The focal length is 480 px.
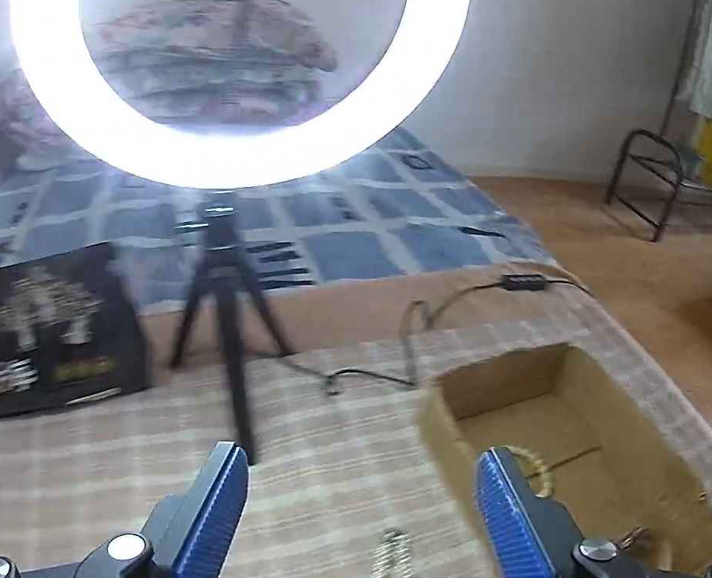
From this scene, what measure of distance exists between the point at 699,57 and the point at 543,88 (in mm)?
680

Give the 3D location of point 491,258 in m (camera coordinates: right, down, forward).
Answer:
(0.199, -0.047, 0.690)

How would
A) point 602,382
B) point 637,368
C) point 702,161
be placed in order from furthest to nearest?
point 702,161 → point 637,368 → point 602,382

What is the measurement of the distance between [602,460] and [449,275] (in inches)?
12.13

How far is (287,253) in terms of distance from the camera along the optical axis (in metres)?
0.653

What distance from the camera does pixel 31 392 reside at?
0.350 m

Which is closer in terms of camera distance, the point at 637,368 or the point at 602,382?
the point at 602,382

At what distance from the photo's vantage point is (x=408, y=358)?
0.478 m

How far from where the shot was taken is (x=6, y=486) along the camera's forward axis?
11.71 inches

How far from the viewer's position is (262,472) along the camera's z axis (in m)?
0.355

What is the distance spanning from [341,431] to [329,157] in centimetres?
22.7

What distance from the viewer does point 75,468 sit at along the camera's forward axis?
328mm

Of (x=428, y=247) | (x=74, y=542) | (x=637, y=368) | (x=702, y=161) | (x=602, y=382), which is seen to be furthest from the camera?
(x=702, y=161)

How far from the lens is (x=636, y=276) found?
1.367 meters

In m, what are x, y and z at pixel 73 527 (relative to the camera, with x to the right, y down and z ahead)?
(-0.217, 0.176, 0.284)

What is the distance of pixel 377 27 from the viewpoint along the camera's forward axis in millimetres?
258

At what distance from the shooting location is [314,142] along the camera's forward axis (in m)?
0.288

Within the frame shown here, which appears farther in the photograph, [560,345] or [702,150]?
[702,150]

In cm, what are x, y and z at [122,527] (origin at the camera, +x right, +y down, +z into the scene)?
(-17.6, 17.4, 29.5)

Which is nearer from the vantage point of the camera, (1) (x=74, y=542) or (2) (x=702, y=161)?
(1) (x=74, y=542)

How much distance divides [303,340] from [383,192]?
443 mm

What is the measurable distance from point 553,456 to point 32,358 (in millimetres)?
466

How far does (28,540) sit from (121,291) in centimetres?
21.8
